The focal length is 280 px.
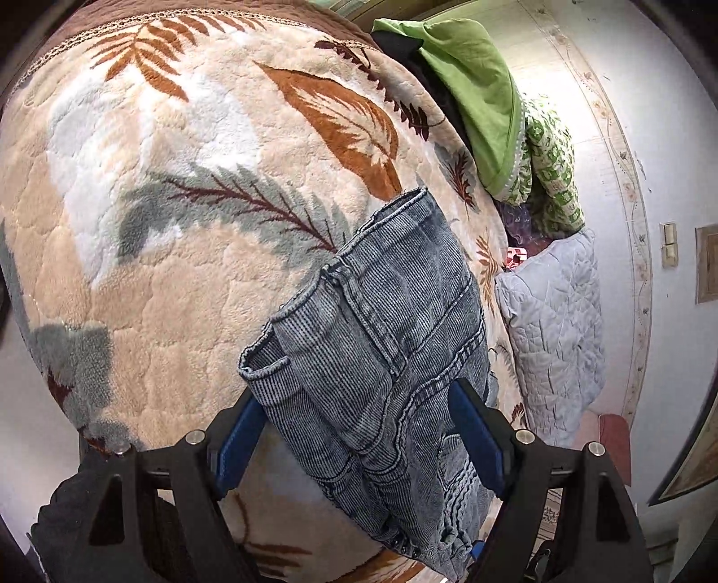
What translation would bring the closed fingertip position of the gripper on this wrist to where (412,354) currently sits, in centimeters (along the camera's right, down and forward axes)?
(2.8, -1.1, 1.0)

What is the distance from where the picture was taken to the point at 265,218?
125mm

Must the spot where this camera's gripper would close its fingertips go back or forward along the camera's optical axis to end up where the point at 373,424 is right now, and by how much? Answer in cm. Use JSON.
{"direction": "back", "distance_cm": 2.1}

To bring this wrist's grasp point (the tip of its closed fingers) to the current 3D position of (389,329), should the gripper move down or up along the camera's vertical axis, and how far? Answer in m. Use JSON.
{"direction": "up", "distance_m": 0.025}

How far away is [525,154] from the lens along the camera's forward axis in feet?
1.397

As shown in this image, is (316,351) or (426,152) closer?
(316,351)

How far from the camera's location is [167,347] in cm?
8.8

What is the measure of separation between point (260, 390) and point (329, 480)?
0.195 feet

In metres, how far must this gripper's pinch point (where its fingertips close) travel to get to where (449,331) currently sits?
0.067

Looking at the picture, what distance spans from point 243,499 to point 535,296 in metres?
0.593

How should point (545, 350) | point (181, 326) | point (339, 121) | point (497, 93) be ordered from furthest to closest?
1. point (545, 350)
2. point (497, 93)
3. point (339, 121)
4. point (181, 326)

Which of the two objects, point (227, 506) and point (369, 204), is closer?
point (227, 506)

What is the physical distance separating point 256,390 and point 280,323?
0.087ft

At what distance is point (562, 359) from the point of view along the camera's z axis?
521 mm

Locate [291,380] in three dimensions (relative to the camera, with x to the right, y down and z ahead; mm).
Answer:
(-25, 28, 100)

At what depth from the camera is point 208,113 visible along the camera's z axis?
0.320ft

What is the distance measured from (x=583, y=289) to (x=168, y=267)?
794 millimetres

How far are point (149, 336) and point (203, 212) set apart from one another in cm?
5.7

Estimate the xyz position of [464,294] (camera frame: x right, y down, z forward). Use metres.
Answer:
(0.069, -0.009, 0.169)

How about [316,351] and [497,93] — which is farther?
[497,93]

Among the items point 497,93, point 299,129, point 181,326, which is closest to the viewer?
point 181,326

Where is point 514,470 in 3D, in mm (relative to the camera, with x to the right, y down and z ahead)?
(46, 47, 61)

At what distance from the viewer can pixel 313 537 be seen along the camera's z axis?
0.124 m

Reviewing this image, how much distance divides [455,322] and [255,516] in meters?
0.161

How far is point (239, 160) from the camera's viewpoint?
0.371 ft

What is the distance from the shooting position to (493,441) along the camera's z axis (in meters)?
0.071

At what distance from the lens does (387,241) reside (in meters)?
0.137
